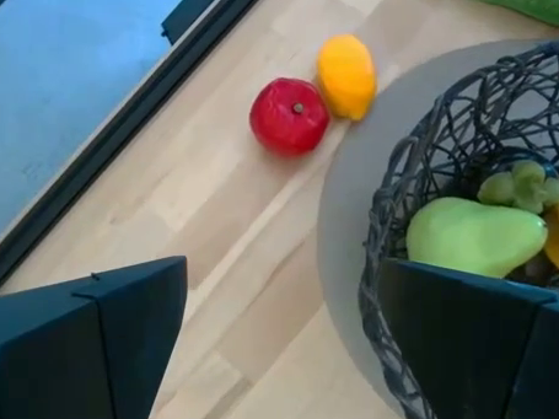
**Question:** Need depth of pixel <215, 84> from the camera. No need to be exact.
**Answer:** 40 cm.

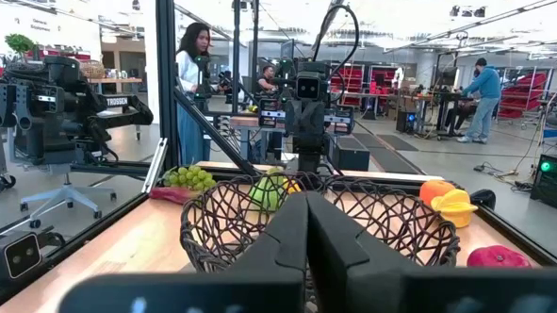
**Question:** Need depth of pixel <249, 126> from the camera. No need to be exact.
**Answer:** 211 cm.

